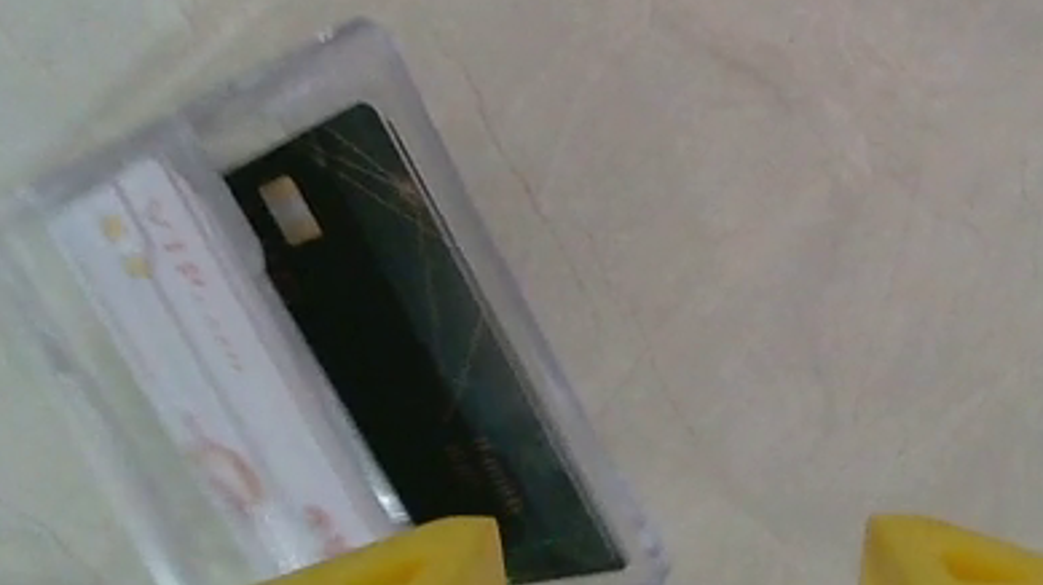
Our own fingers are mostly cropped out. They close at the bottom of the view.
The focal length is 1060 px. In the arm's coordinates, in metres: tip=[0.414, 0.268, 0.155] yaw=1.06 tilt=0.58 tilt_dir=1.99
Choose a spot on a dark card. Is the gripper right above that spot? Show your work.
Dark card: pixel (371, 280)
Spot straight below the gripper: (496, 396)
Gap right in the image ≈ -0.018 m
Gap up in the image ≈ 0.018 m
Image right, in the arm's axes = (cos(yaw), sin(yaw)) = (cos(1.06), sin(1.06)) = (0.489, 0.872)
Image up, in the arm's axes = (-sin(yaw), cos(yaw)) = (-0.872, 0.489)
Move = gap right × image right + gap up × image up = -0.018 × (0.489, 0.872) + 0.018 × (-0.872, 0.489) = (-0.024, -0.007) m
New position = tip + move = (0.414, 0.268) + (-0.024, -0.007) = (0.390, 0.261) m
Distance to move = √((-0.024)² + (-0.007)²) = 0.025 m
Lined up (within 0.02 m)? 0.025 ≥ 0.02, so no
